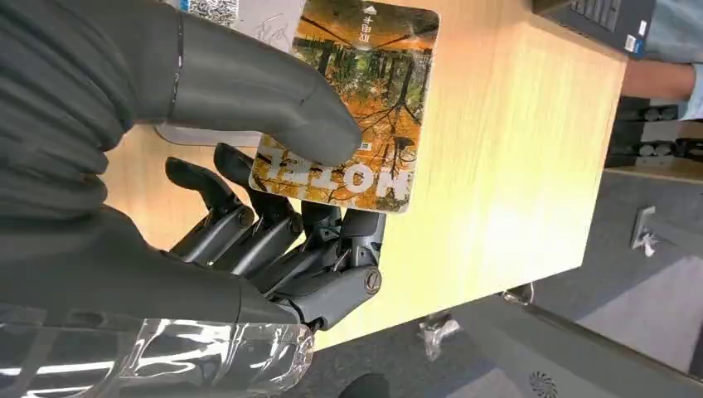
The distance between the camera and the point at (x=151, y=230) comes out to 21.1 cm.
